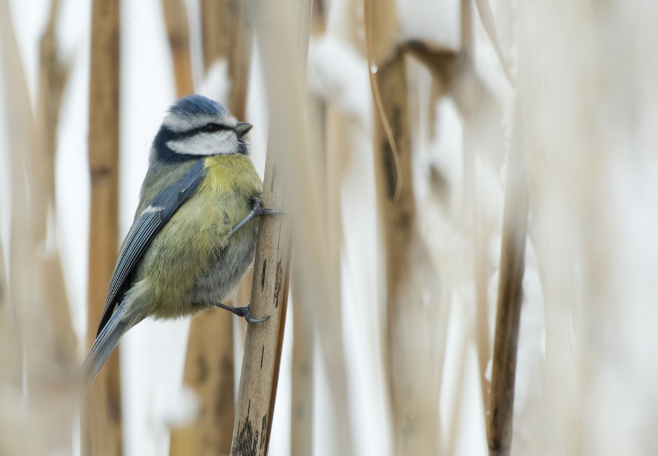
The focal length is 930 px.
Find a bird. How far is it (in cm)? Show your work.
Location: (185, 225)
Edges: (91, 383), (229, 113)
Size in pixels = √((229 - 91)² + (383 - 113)²) = 303 px
Actual size ≈ 10.5 cm
Depth = focal length · actual size / size in pixels = 930 · 10.5 / 303 = 32.2 cm
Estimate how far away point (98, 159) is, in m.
0.287
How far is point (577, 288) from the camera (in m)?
0.224
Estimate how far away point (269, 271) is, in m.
0.241
